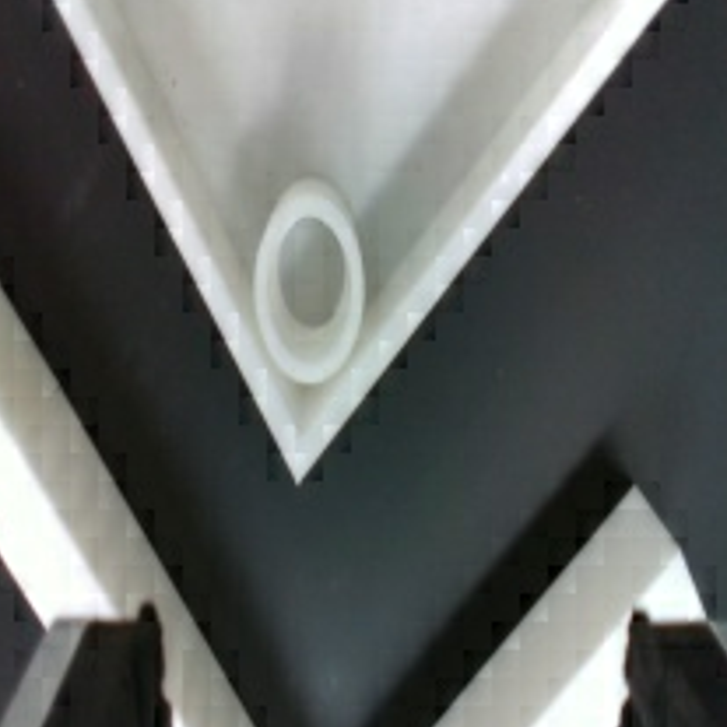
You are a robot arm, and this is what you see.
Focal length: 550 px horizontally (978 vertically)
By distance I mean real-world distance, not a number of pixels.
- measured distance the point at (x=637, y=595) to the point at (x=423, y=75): 11.9 cm
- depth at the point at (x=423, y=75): 17.8 cm
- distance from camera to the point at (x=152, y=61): 17.3 cm
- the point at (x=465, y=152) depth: 18.3 cm
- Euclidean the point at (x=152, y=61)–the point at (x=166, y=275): 3.9 cm
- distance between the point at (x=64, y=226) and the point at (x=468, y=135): 13.3 cm
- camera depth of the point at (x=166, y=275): 18.6 cm
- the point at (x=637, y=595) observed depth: 18.5 cm
